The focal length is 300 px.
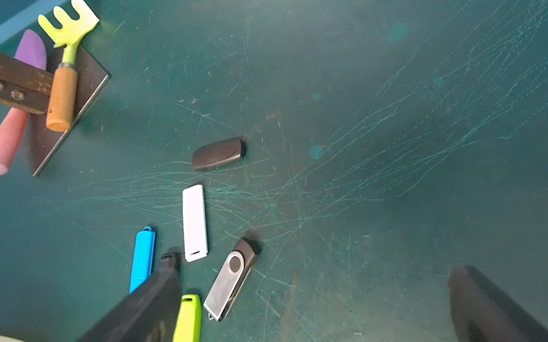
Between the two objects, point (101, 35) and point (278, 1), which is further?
point (101, 35)

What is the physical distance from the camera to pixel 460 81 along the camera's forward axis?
21.0cm

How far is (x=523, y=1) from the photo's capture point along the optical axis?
0.654ft

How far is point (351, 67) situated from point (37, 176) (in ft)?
1.308

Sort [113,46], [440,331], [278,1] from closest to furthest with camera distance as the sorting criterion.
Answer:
[440,331] < [278,1] < [113,46]

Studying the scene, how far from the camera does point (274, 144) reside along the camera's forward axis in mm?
271

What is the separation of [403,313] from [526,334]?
5.73 inches

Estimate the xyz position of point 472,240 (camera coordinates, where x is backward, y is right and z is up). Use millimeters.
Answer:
(-189, 129, -41)

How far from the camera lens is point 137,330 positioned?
8.6 centimetres

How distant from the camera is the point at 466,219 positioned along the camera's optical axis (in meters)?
0.192

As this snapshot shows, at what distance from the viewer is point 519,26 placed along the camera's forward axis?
19.7cm

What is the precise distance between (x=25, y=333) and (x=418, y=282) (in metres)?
0.371

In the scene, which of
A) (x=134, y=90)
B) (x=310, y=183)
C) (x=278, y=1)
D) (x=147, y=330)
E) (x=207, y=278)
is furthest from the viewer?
(x=134, y=90)

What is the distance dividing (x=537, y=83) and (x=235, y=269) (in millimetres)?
256

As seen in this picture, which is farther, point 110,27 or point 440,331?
point 110,27

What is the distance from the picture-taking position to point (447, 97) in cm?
21.2

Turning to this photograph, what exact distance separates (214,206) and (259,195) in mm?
45

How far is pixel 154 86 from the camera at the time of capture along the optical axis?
1.180ft

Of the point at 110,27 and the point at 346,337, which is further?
the point at 110,27

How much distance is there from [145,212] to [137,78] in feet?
0.526

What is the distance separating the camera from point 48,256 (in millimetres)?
360

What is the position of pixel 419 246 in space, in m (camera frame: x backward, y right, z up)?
(-0.202, 0.099, -0.047)

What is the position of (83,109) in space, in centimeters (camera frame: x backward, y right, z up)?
(-40.5, -24.0, 7.7)
